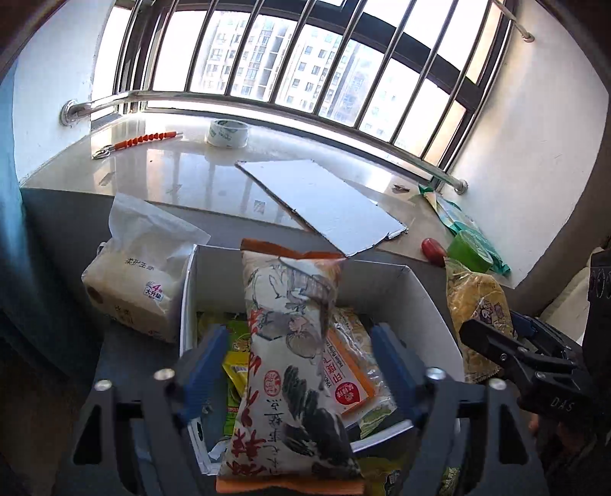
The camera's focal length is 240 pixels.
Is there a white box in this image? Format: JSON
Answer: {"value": true}
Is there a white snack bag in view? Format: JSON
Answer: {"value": true}
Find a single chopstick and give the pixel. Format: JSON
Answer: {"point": null}
